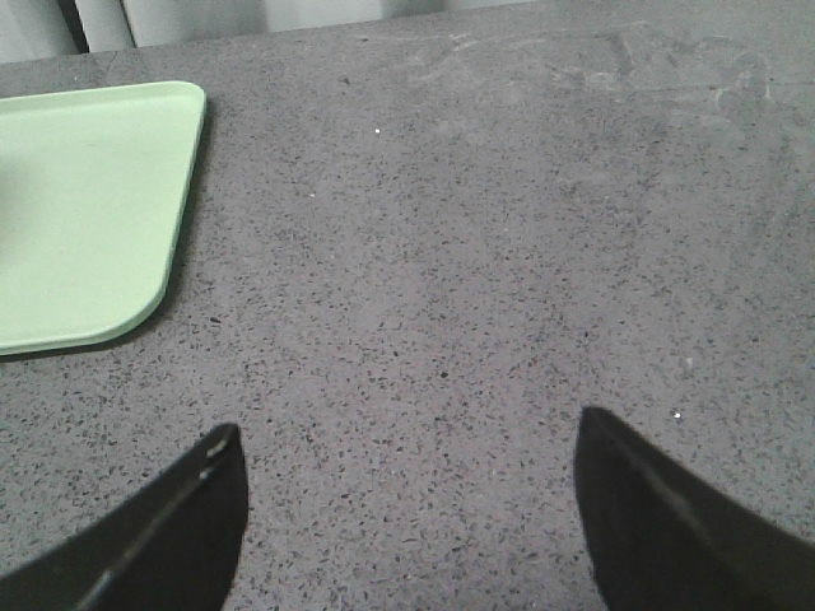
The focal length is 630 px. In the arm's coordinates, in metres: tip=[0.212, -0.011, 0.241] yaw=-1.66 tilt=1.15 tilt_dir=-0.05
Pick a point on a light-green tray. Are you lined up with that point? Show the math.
Light-green tray: at (94, 159)
Spot straight below the gripper: below the image
Error right in the image ≈ -0.232 m
Error up in the image ≈ 0.319 m
Image right, in the arm's axes = (cos(yaw), sin(yaw)) = (cos(-1.66), sin(-1.66)) = (-0.089, -0.996)
Image up, in the arm's axes = (-sin(yaw), cos(yaw)) = (0.996, -0.089)
Move = error right × image right + error up × image up = -0.232 × (-0.089, -0.996) + 0.319 × (0.996, -0.089) = (0.338, 0.203) m
Goal = tip + move = (0.212, -0.011) + (0.338, 0.203) = (0.550, 0.192) m
Length of the move = √(0.338² + 0.203²) = 0.394 m
Lined up (within 0.02 m)? 0.394 ≥ 0.02, so no
